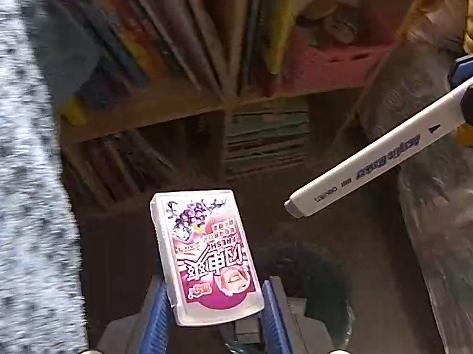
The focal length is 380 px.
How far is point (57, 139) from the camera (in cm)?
35.3
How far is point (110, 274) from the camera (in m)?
0.892
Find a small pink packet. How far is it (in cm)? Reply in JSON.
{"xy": [213, 283], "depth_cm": 11.3}
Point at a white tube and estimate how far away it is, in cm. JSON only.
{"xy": [437, 120], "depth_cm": 11.6}
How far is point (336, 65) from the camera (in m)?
0.576
